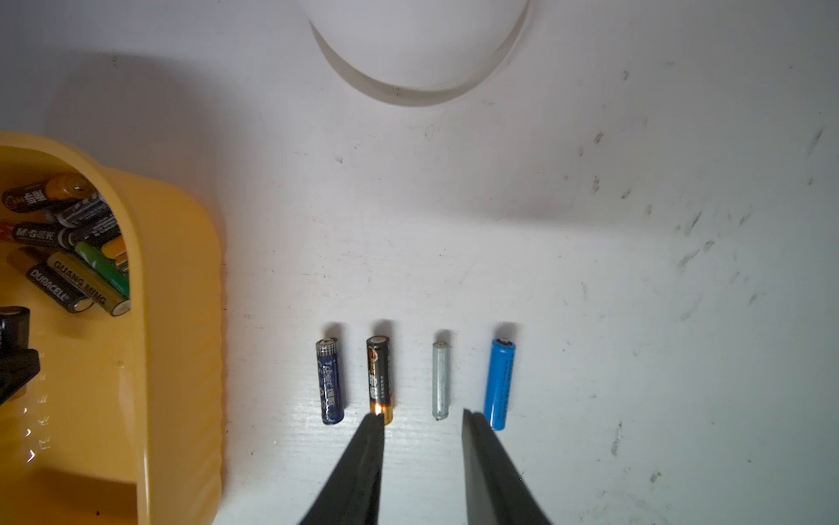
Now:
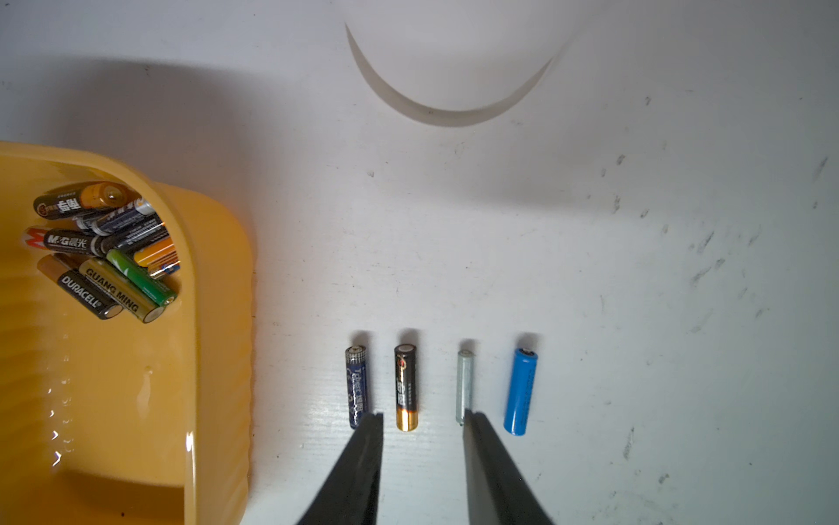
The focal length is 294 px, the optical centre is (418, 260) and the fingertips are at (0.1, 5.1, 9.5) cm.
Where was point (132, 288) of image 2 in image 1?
[100, 280]
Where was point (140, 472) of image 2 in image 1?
[117, 470]
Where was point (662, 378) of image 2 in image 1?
[650, 369]
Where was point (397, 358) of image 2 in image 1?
[369, 349]
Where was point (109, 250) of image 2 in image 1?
[77, 242]
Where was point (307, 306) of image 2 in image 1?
[278, 297]
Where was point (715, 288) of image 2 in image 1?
[705, 272]
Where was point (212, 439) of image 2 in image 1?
[170, 434]
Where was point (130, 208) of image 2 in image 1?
[94, 199]
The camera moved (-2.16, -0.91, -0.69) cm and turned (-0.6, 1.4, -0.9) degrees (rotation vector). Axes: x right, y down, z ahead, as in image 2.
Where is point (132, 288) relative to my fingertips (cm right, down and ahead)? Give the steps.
In image 1: (100, 280)
Lens distortion: small
With the camera's turn undone = (100, 280) rotated by (0.6, -1.4, 0.9) degrees = (84, 272)
Disparity in x = 84 - 132 = -48 px
Pixels from centre = 84 - 418 = -334 px
Depth = (focal length · move right - pixels from centre · move ahead) / disparity = (294 · (-2.16) - (-334) · (-0.69)) / (-48) = (-635.04 - 230.46) / (-48) = -865.5 / (-48) = 18.0 cm
Right of the camera = (x - centre x) · depth / focal length = (132 - 418) · 18.0 / 294 = -17.5 cm
Down from the camera = (y - centre y) · depth / focal length = (288 - 260) · 18.0 / 294 = 1.7 cm
Offset = (right, down, depth) - fingertips = (-17.5, 1.7, 18.0) - (0.1, 5.1, 9.5) = (-17.6, -3.4, 8.5) cm
Between the fingers? no
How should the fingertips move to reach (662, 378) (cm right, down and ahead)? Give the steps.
In image 1: (650, 369)
Lens distortion: small
With the camera's turn undone = (650, 369) rotated by (0.6, -1.4, 0.9) degrees = (636, 367)
Disparity in x = 636 - 662 = -26 px
Pixels from centre = 636 - 418 = 218 px
Depth = (focal length · move right - pixels from centre · move ahead) / disparity = (294 · (-2.16) - 218 · (-0.69)) / (-26) = (-635.04 - (-150.42)) / (-26) = -484.62 / (-26) = 18.6 cm
Right of the camera ≈ 15.4 cm
Down from the camera ≈ 7.0 cm
Offset = (right, down, depth) - fingertips = (15.4, 7.0, 18.6) - (0.1, 5.1, 9.5) = (15.3, 1.9, 9.1) cm
Between the fingers? no
